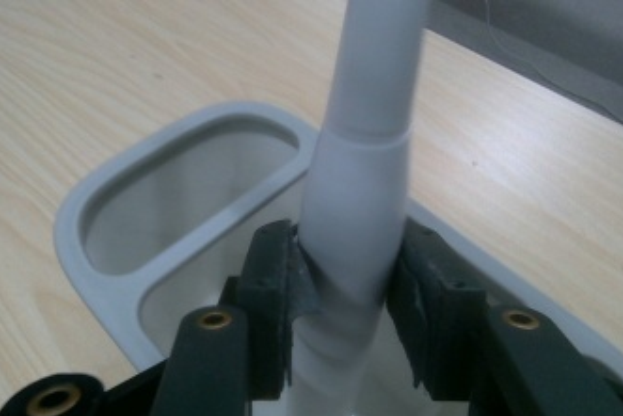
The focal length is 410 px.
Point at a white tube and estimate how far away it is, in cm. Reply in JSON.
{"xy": [356, 185], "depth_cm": 8.1}
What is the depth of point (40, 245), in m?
0.222
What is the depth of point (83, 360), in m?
0.193
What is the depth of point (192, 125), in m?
0.122
